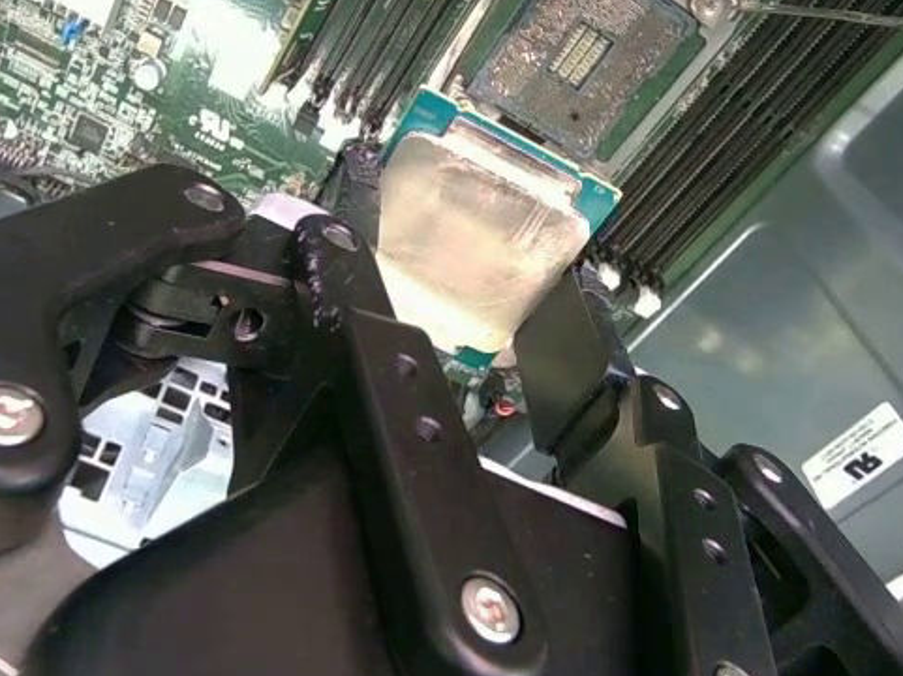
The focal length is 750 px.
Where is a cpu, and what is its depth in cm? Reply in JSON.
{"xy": [477, 241], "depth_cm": 14.4}
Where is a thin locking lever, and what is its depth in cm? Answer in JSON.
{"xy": [840, 15], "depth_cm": 23.5}
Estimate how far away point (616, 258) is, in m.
0.282
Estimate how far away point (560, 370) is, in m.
0.137
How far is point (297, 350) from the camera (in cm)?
10.1
